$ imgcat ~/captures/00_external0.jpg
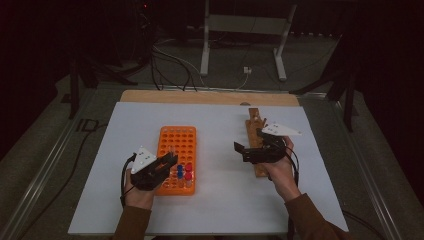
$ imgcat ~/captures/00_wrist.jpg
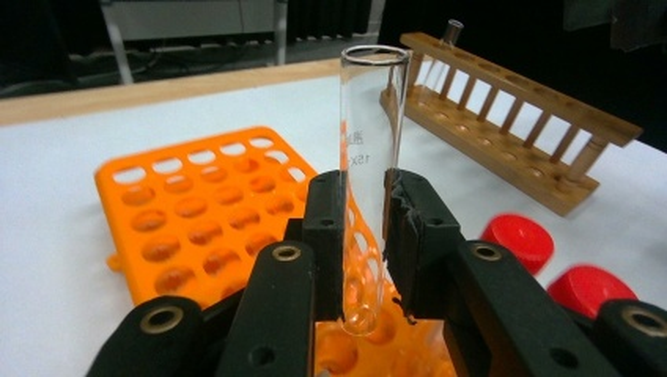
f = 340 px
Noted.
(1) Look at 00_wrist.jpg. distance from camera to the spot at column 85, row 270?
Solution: ~20.9 centimetres
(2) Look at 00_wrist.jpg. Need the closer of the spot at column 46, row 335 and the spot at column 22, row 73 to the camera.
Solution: the spot at column 46, row 335
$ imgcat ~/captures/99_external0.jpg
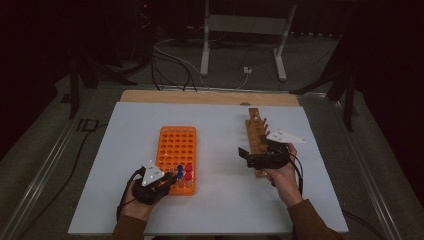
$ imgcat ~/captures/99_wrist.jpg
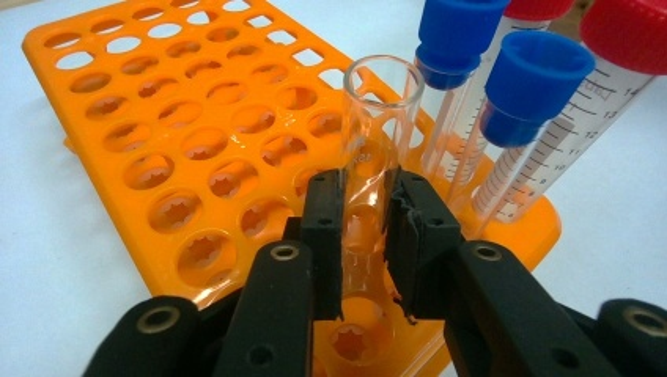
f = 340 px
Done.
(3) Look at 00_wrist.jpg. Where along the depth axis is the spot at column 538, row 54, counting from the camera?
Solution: ~94.3 centimetres
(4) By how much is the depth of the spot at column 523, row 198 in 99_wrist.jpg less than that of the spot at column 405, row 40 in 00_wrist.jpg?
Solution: 27.9 centimetres
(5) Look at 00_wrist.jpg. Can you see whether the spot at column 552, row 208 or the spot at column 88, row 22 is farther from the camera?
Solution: the spot at column 88, row 22
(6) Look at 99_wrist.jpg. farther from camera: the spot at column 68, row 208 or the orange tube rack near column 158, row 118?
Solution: the spot at column 68, row 208
